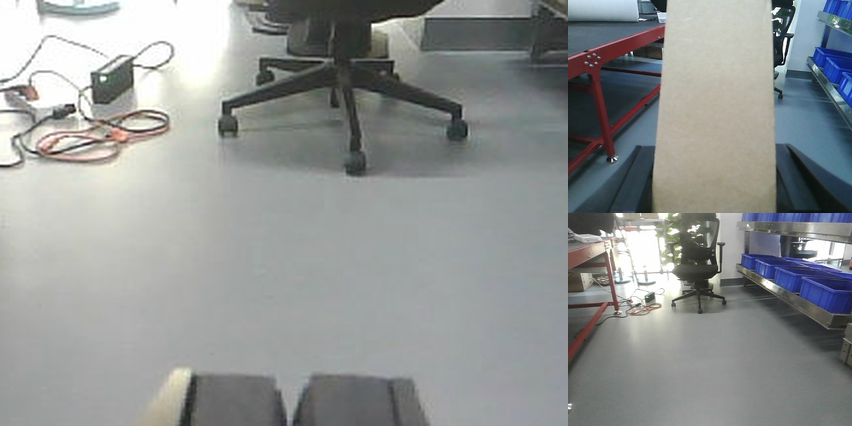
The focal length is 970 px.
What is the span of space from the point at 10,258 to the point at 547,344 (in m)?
1.004

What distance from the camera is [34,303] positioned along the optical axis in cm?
172.5

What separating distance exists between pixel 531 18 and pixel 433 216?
3.987 feet

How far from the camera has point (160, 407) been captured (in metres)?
0.114

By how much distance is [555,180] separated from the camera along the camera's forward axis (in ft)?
7.635

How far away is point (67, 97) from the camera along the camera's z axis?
2580mm

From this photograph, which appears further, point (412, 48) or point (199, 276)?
point (412, 48)

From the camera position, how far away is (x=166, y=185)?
2.172 meters

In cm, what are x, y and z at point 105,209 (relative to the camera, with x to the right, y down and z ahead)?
(-38.0, -0.9, 205.8)

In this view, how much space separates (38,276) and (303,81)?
3.107ft

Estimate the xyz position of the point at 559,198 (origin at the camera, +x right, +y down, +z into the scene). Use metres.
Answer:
(0.628, -0.031, 2.238)

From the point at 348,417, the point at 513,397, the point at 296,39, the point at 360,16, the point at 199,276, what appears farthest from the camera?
the point at 296,39

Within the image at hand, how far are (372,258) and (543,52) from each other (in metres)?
1.445

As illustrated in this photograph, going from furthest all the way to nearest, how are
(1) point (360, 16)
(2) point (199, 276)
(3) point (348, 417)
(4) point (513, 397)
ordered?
(1) point (360, 16) → (2) point (199, 276) → (4) point (513, 397) → (3) point (348, 417)

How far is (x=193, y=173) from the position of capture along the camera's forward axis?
2234 mm

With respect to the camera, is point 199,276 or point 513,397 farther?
point 199,276

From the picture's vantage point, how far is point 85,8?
325.6 cm

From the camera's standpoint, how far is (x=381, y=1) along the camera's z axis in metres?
2.141

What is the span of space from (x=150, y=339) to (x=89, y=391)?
168 mm

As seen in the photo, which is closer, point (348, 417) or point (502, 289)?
point (348, 417)

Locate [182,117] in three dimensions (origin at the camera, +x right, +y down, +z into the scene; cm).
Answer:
(-26.7, -25.2, 253.9)

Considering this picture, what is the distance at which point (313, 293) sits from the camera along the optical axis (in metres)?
1.805

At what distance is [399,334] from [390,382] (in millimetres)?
1603
